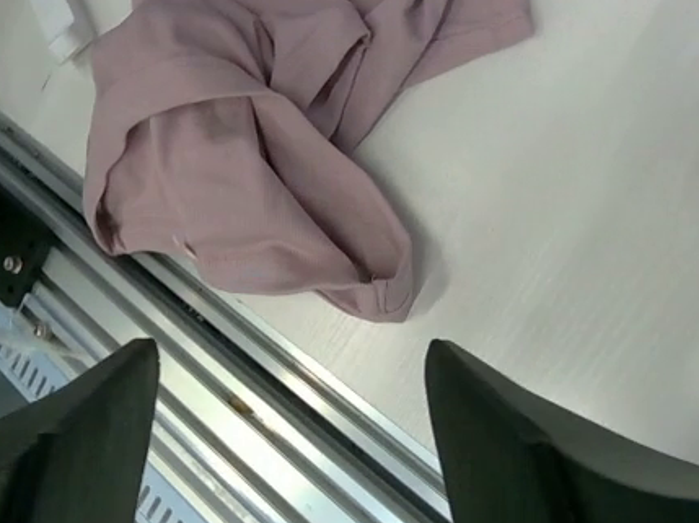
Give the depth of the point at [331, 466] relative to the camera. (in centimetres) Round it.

36 cm

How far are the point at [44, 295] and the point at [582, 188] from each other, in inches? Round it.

15 in

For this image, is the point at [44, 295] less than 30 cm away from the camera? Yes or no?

no

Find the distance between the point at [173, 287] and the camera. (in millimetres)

419 mm

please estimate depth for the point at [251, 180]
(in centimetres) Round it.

33 cm

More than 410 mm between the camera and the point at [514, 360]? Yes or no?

no

